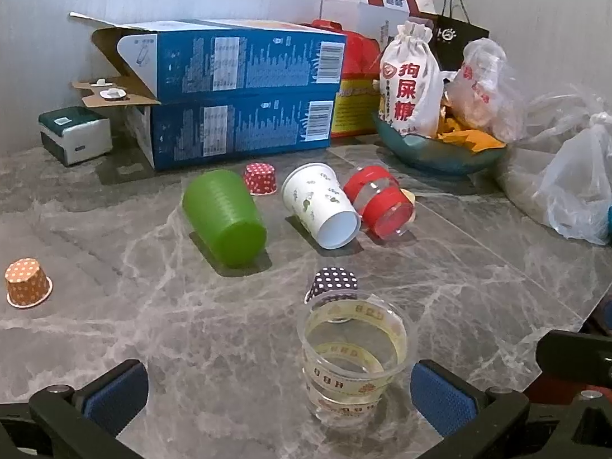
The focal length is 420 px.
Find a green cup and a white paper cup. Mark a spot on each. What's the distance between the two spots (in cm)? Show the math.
Green cup: at (217, 203), depth ≈ 39.5 cm
White paper cup: at (313, 196), depth ≈ 43.4 cm
Difference in the image plane ≈ 9.6 cm
Depth difference = 43.4 − 39.5 = 3.9 cm
Total distance = √(difference in the image plane² + depth difference²) = √(9.6² + 3.9²) = 10.4 cm
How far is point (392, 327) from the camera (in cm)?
26.4
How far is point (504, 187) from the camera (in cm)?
60.9
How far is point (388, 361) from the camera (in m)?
0.257
